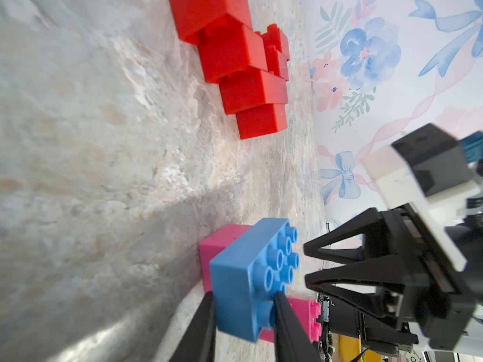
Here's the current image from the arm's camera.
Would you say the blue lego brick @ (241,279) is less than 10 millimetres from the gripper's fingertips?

Nope

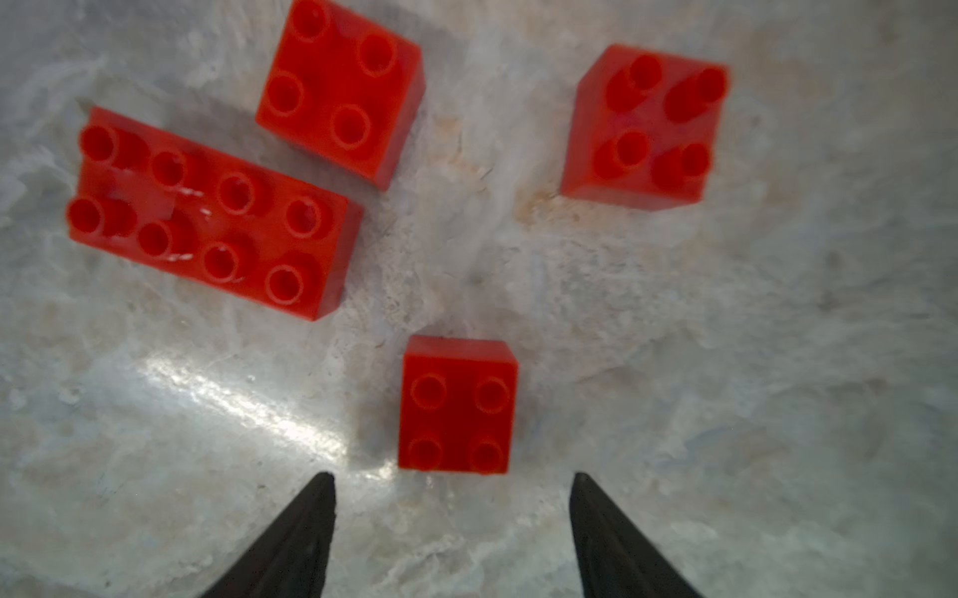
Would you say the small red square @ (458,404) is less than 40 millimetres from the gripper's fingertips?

Yep

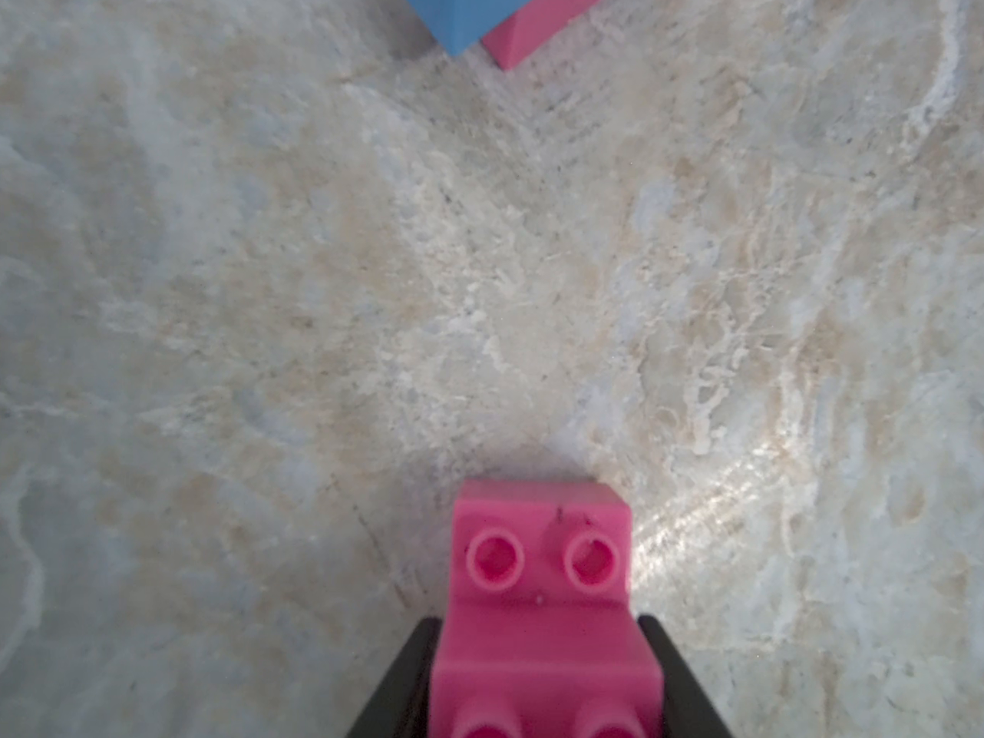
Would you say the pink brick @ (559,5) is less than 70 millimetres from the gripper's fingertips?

Nope

